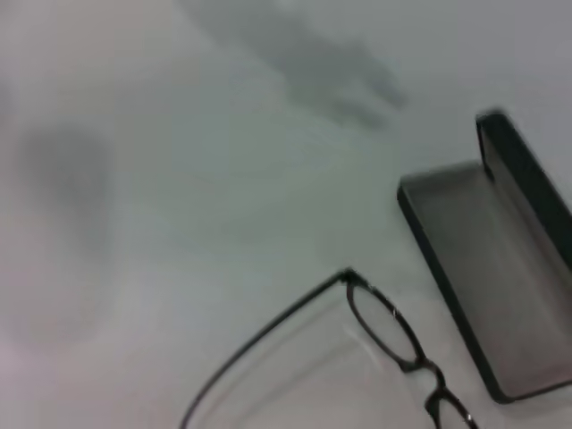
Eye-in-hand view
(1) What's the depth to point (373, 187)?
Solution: The camera is 386 mm from point (373, 187).
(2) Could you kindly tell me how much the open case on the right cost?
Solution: Sorry, the photo can't show its price.
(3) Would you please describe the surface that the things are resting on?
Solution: They are on a smooth, pale whitish-grey surface with some soft shadows on it.
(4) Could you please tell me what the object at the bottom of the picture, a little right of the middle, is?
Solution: It is a pair of glasses with dark frames.
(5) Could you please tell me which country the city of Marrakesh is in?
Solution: Morocco.
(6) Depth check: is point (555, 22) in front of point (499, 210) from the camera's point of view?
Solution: No
